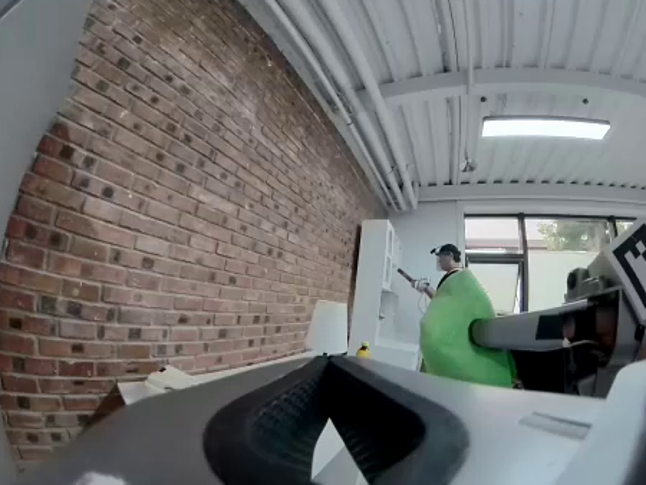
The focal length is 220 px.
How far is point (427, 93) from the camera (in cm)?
149.7
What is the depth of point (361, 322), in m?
1.95
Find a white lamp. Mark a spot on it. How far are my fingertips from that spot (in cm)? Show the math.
Where the fingertips would meet: pixel (347, 352), depth: about 11.0 cm
White lamp: pixel (326, 336), depth: about 72.6 cm
Ahead = object depth - fingertip depth = 72.6 - 11.0 = 61.6 cm
Right of the fingertips: about -2.9 cm
Down from the fingertips: about 23.9 cm
Total distance = sqrt(ahead^2 + right^2 + down^2) = sqrt(61.6^2 + (-2.9)^2 + 23.9^2) = 66.1 cm
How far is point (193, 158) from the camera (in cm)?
70.5
